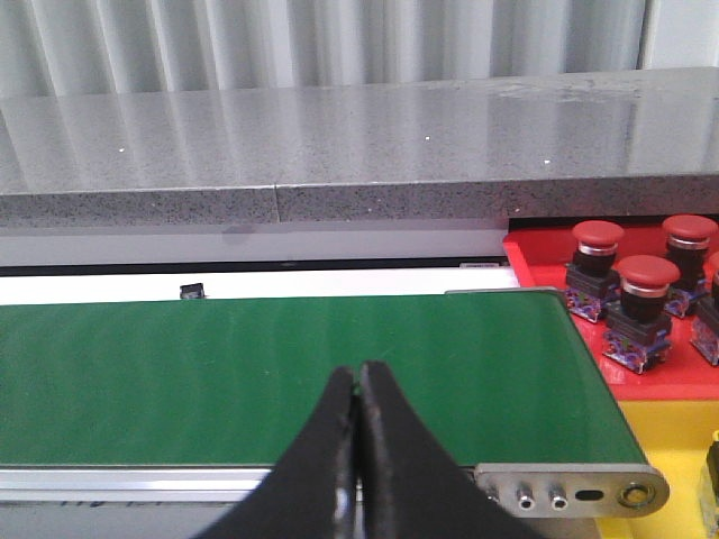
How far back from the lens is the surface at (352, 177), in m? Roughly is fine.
The camera is 0.54 m from the surface at (352, 177).
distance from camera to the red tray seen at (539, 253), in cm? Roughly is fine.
The red tray seen at (539, 253) sits about 54 cm away.
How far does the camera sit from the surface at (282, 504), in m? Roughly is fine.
About 0.07 m from the camera.
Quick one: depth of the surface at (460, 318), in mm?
About 351 mm.
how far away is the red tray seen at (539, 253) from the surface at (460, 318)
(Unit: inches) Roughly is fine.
Roughly 9 in.
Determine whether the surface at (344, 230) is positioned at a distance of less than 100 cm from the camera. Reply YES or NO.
YES
